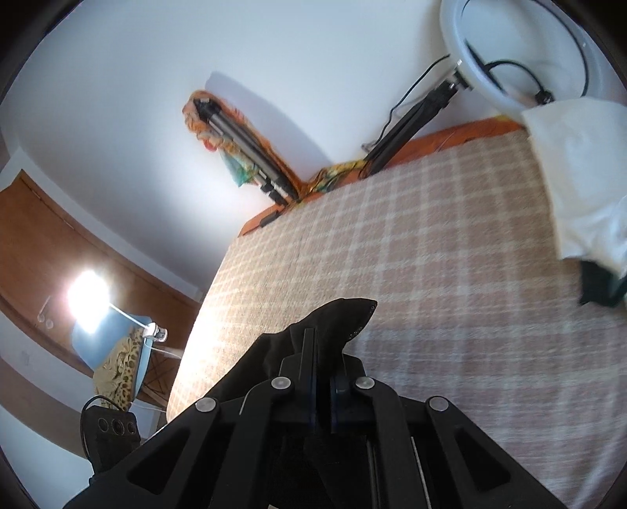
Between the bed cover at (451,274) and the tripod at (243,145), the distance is 0.424 m.
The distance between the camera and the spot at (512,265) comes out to 0.162 m.
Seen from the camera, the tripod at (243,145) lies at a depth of 0.418 m.
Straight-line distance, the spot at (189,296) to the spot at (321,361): 1.652 m.
